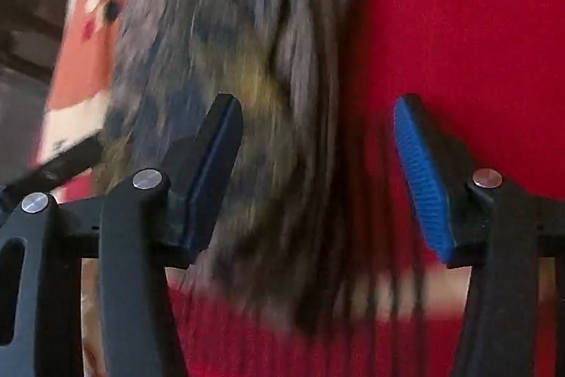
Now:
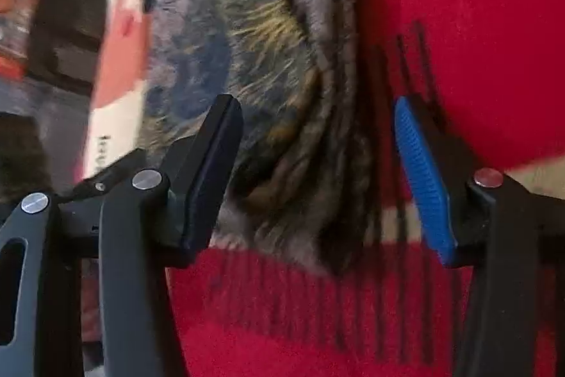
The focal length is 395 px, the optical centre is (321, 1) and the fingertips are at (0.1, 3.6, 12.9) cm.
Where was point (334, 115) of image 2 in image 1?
[313, 196]
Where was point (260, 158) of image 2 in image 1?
[239, 233]
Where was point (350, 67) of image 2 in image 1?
[332, 148]
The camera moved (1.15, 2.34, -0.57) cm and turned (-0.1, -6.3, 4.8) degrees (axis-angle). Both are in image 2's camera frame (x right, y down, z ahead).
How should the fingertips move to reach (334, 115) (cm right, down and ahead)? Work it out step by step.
In image 1: (313, 196)
Lens distortion: too large to triangulate
Estimated depth: about 12.7 cm
Right of the camera: about 0.5 cm
Down from the camera: about 3.8 cm
From the fingertips = (right, down, depth) - fingertips = (0.5, 3.8, 12.7) - (0.1, 3.6, 12.9) = (0.4, 0.2, -0.2) cm
Would the fingertips close on that exact spot? yes
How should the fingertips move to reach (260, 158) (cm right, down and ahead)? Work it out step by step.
In image 1: (239, 233)
Lens distortion: too large to triangulate
Estimated depth: about 12.5 cm
Right of the camera: about -2.0 cm
Down from the camera: about 5.3 cm
From the fingertips = (right, down, depth) - fingertips = (-2.0, 5.3, 12.5) - (0.1, 3.6, 12.9) = (-2.1, 1.7, -0.4) cm
Would the fingertips close on that exact spot? maybe
